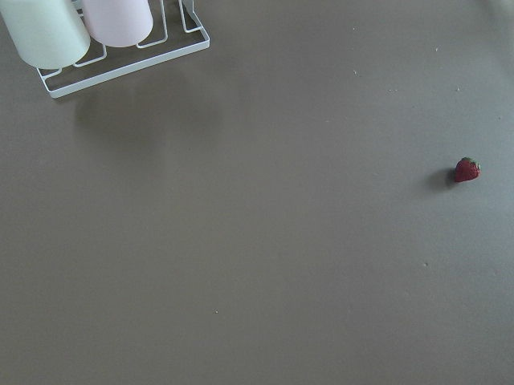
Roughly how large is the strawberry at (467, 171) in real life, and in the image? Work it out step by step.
Real size ~ 3.2 cm
Edges: (467, 157), (467, 180)
Size in the image = 180 - 157 = 23 px
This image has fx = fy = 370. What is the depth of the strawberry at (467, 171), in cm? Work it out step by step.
Depth = focal length * real size / size in the image = 370 * 3.2 / 23 = 51.5 cm
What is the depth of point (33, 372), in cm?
38.2
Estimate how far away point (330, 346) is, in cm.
43.8
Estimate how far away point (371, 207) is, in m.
0.508
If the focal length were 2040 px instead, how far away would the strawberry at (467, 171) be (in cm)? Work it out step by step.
Depth = focal length * real size / size in the image = 2040 * 3.2 / 23 = 283.8 cm
